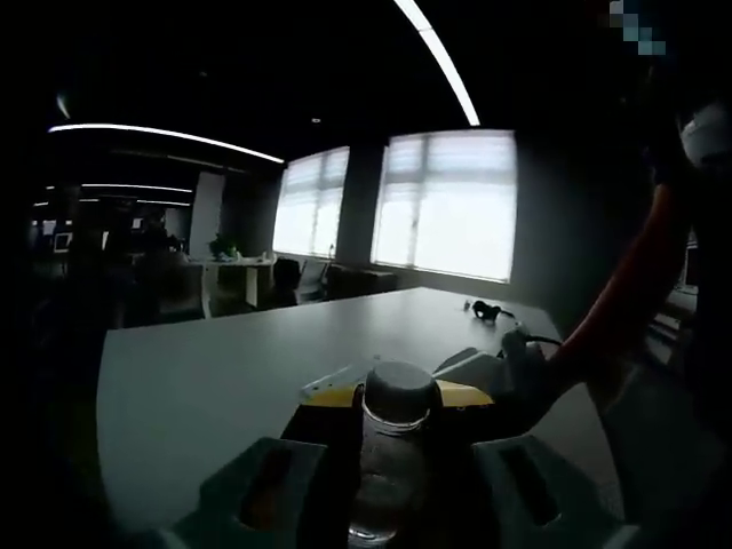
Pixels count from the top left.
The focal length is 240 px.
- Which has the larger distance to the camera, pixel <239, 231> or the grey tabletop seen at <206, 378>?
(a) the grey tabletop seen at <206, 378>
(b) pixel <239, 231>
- b
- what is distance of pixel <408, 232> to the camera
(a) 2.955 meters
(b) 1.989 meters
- a
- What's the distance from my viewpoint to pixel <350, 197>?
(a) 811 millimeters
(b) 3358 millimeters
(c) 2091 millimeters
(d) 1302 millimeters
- b
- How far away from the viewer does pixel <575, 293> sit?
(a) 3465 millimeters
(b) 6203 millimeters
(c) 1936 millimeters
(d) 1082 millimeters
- c
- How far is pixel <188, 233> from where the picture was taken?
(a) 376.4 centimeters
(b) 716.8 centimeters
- a
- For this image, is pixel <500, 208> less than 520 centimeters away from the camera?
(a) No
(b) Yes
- b
